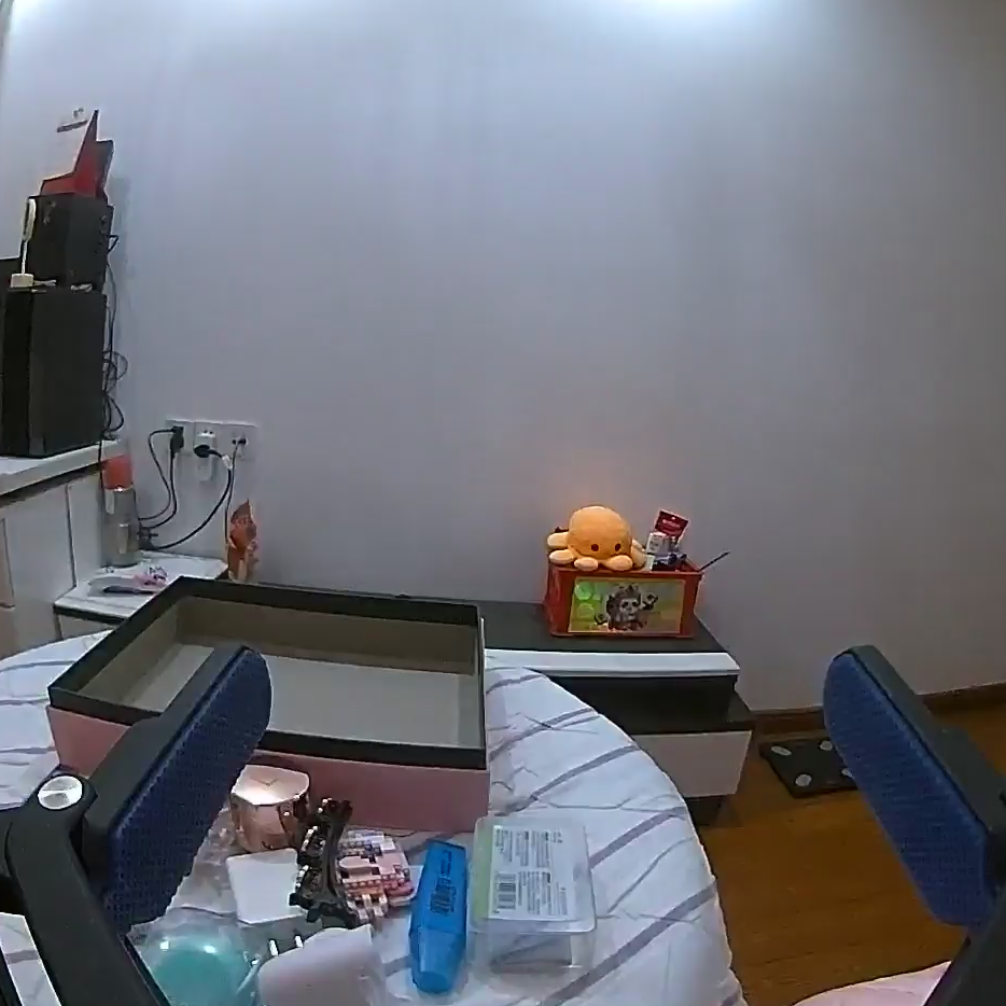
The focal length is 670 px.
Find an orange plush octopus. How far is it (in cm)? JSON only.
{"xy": [599, 540], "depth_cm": 142.6}
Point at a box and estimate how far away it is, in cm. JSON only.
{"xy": [582, 602], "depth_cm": 142.7}
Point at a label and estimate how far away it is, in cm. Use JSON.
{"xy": [533, 880], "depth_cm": 27.3}
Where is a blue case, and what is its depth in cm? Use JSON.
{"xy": [437, 913], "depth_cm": 26.0}
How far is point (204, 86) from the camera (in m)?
1.35
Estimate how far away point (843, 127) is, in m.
1.56
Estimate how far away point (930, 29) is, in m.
1.54
